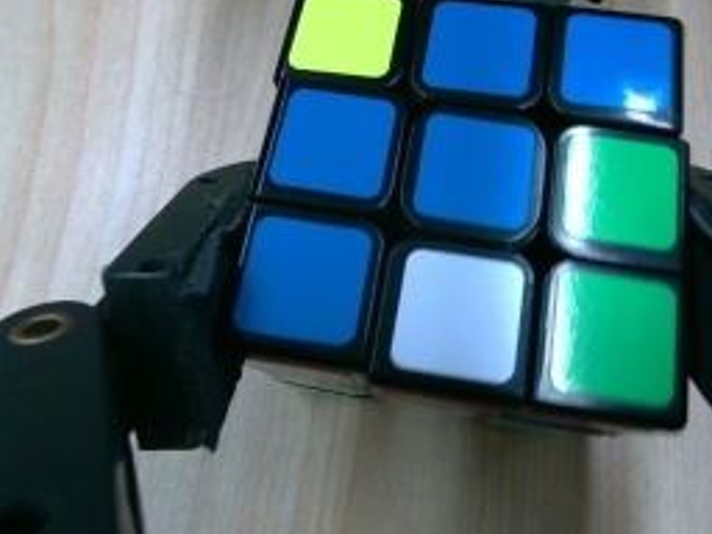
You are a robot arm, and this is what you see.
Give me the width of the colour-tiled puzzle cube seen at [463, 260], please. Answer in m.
~0.051 m.

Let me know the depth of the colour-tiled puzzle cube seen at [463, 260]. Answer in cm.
~7.0 cm.

